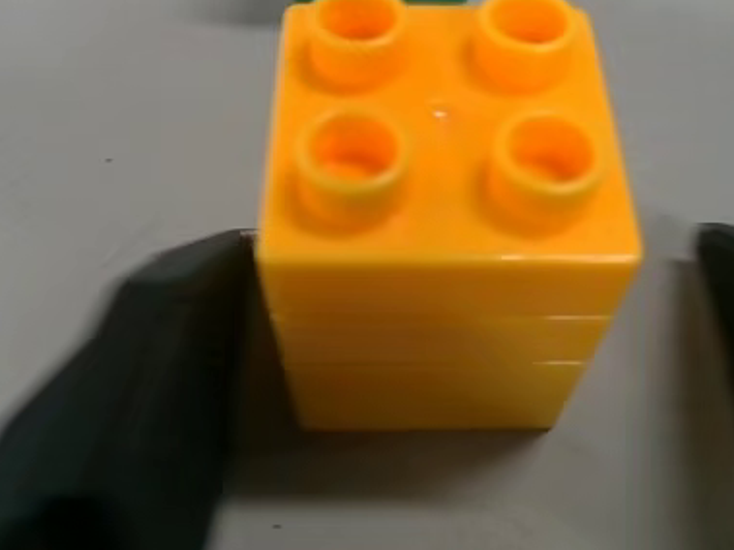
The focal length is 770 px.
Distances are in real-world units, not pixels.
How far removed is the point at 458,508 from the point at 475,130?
0.140ft

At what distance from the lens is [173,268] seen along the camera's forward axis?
0.284 feet

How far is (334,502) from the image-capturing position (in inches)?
3.49

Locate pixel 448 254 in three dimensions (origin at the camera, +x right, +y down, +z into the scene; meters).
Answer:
(0.007, -0.002, 0.067)

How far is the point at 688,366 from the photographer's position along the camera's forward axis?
9.6 centimetres

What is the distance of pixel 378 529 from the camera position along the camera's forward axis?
0.087m

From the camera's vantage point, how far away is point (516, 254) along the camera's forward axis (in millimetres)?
67

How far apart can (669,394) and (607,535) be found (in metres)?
0.020

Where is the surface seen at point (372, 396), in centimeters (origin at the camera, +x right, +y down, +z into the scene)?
(0.1, 1.3, 8.6)

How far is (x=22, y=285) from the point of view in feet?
0.351

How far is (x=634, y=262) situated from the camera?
0.218ft

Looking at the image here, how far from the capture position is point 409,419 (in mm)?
90

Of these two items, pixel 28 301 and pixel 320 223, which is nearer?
pixel 320 223

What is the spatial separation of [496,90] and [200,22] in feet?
0.248

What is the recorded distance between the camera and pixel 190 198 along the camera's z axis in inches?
4.48

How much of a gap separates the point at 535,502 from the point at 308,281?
4.0 centimetres

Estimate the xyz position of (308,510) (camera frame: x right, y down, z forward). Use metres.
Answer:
(-0.006, 0.026, 0.088)

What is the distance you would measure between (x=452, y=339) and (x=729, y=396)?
0.041 meters

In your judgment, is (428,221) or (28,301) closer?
(428,221)
